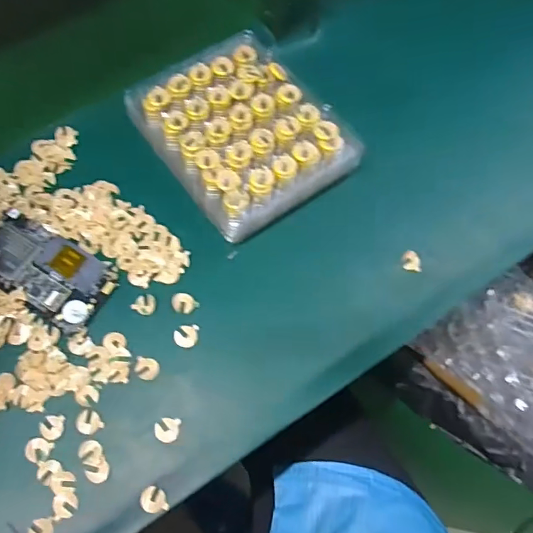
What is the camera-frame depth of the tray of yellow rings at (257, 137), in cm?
44.6
